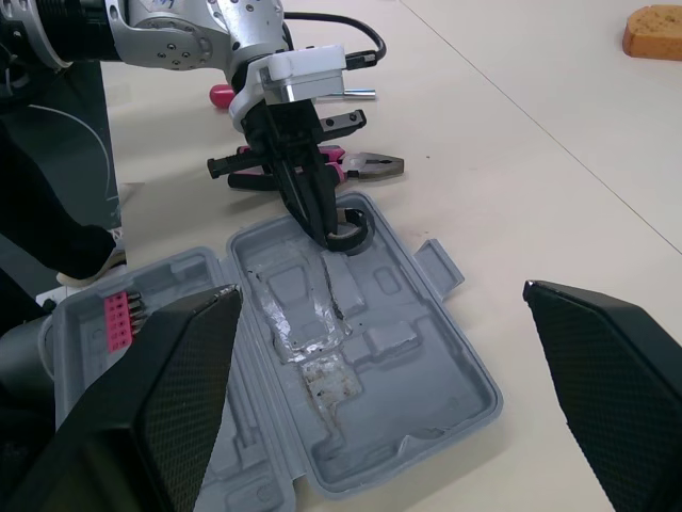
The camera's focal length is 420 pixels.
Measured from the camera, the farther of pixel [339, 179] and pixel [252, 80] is pixel [339, 179].
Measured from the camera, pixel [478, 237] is 32.6 cm away.
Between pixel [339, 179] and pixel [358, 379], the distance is 17.2 cm.
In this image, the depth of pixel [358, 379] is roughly 26.1 cm.
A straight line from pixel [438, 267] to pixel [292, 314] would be 10.7 cm long.
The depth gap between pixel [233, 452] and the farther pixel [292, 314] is 5.3 cm.
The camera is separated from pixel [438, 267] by 29.5 cm.
